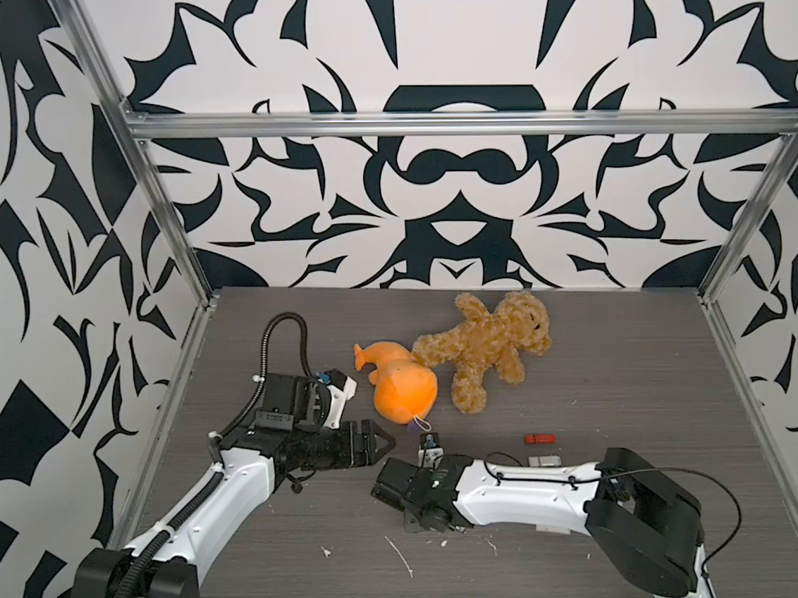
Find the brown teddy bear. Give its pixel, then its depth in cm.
(499, 336), 106.1 cm
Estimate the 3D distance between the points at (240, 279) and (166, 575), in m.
0.908
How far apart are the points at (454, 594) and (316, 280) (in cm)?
74.3
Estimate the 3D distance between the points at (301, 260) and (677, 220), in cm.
81.7
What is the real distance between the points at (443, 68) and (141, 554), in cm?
81.7
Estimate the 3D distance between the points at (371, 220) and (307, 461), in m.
0.579
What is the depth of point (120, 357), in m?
0.955
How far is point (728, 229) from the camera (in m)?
1.147
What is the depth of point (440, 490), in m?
0.652
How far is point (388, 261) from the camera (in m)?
1.209
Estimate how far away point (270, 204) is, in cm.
108.9
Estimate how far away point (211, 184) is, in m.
1.052
